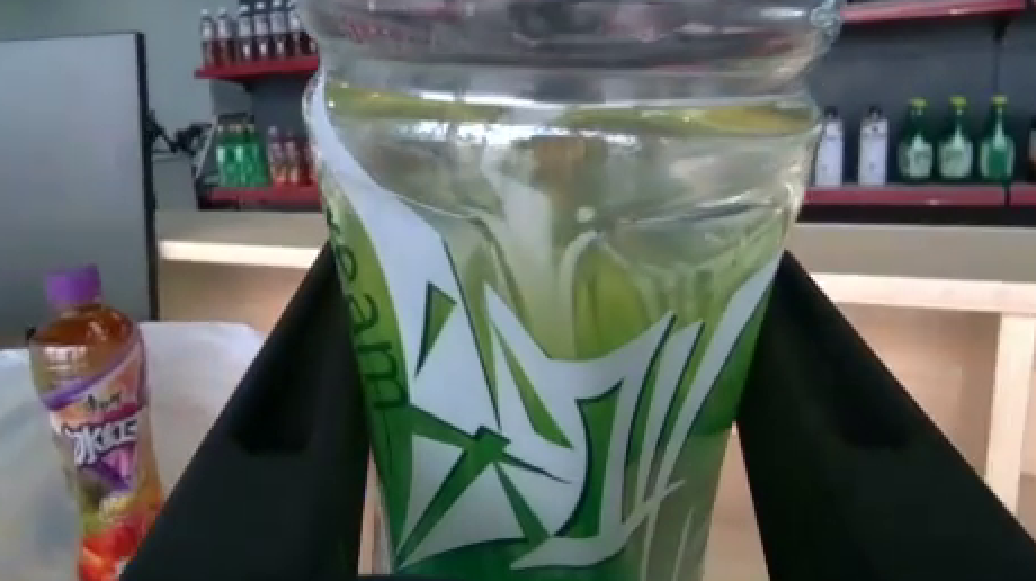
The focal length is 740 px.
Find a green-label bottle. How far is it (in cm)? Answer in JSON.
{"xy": [915, 147], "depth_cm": 164.0}
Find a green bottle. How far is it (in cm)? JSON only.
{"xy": [996, 147], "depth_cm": 157.4}
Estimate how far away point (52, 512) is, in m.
0.552
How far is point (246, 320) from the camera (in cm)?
84.0
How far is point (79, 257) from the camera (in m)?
0.743
